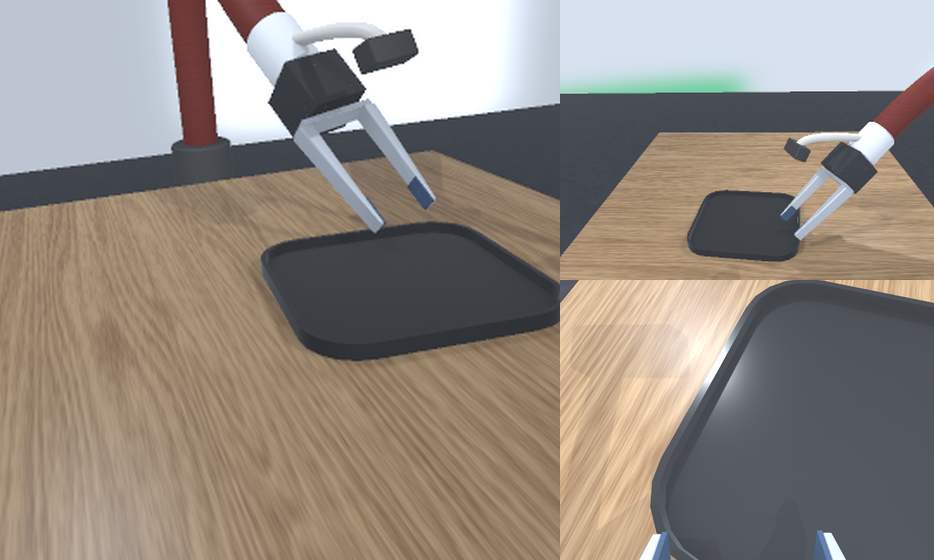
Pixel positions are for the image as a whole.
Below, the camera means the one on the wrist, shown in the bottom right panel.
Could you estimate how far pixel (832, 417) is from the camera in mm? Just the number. 175
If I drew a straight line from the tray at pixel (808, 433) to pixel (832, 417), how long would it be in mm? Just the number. 18
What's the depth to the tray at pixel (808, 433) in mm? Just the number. 172
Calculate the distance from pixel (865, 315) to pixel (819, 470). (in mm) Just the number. 123
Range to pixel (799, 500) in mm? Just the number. 155
